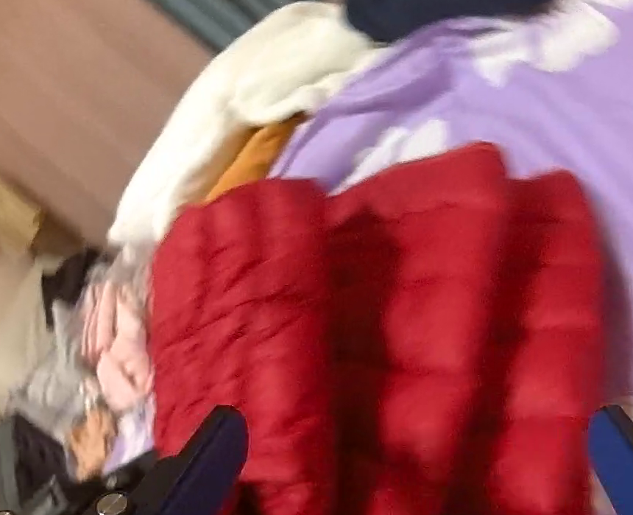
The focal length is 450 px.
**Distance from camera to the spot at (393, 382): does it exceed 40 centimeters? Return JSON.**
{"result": false}

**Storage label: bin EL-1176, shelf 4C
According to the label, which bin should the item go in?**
EL-1176

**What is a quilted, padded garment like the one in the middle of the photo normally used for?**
Keeping warm

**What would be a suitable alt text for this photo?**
A gripper's view of a red quilted garment in front of purple and white fabric.

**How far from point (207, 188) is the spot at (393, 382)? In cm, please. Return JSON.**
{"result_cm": 57.9}

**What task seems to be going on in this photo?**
Handling or sorting clothes

